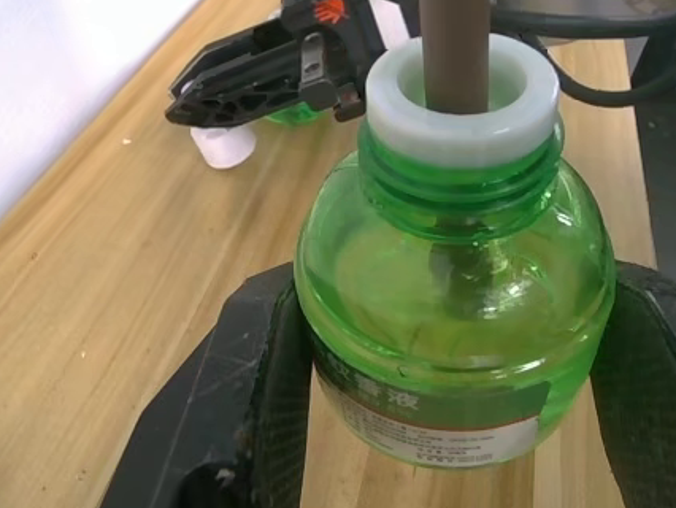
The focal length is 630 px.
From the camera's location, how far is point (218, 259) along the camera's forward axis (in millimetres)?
271

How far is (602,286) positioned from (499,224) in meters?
0.018

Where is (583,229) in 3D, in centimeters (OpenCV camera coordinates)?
(2.9, -0.3, 7.2)

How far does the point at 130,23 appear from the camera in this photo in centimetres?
35.5

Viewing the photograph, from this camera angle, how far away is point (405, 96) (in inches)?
2.64

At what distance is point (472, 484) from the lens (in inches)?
8.17

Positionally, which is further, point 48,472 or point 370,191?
point 48,472

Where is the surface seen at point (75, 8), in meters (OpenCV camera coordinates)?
(-0.127, -0.119, 0.309)

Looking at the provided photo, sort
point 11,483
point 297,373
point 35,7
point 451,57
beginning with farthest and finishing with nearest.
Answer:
point 35,7
point 11,483
point 297,373
point 451,57

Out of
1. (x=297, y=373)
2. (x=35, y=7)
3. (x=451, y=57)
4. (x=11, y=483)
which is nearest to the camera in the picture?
(x=451, y=57)

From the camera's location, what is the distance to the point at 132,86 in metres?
0.353

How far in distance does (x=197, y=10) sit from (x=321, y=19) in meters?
0.221

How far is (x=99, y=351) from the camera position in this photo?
0.241 metres

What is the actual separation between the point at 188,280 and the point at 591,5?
189 millimetres

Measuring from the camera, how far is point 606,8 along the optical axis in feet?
0.714

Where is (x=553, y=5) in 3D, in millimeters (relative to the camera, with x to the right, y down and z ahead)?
(79, -92, 222)

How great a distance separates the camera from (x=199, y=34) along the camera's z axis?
393mm

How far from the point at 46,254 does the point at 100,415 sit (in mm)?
84

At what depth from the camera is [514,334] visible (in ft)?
0.229

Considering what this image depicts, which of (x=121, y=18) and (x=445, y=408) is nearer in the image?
(x=445, y=408)

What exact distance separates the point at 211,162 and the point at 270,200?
3.5 centimetres

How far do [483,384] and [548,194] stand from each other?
23 mm
